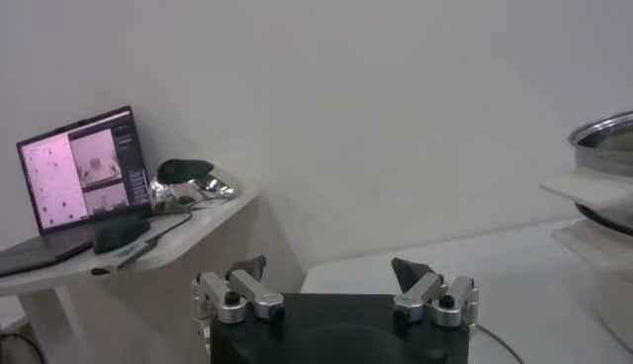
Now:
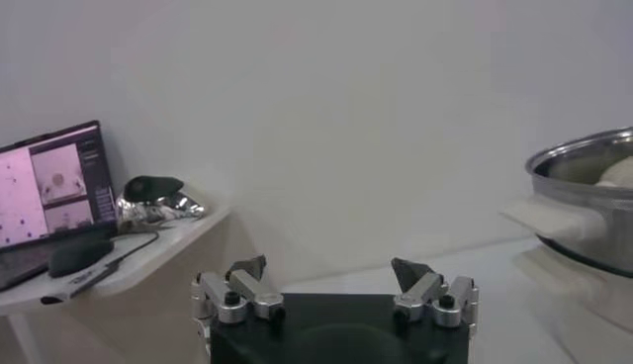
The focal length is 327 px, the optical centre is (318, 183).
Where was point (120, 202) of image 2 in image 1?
[153, 185]
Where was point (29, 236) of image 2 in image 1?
[70, 218]
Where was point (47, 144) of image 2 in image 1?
[85, 130]
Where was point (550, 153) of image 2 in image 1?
[595, 127]
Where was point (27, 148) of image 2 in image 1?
[66, 134]
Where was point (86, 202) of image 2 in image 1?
[121, 185]
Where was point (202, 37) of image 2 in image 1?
[228, 19]
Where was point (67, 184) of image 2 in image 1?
[104, 168]
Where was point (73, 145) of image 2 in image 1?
[108, 131]
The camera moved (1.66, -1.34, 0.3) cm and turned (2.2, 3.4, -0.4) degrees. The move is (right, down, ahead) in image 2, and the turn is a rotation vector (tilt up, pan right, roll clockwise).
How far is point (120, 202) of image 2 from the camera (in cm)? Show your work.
In image 1: (153, 185)
Lens distortion: small
With the camera's turn undone = (153, 185) rotated by (-2.2, -3.4, 0.4) degrees = (128, 197)
Disparity in x = 128 - 120 = 8 px, too small to triangulate
Depth: about 67.5 cm
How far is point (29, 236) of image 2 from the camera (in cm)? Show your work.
In image 1: (70, 218)
Lens distortion: small
With the camera's turn undone = (70, 218) rotated by (-2.2, -3.4, 0.4) degrees = (36, 231)
Disparity in x = 36 - 29 = 7 px, too small to triangulate
Depth: about 75.0 cm
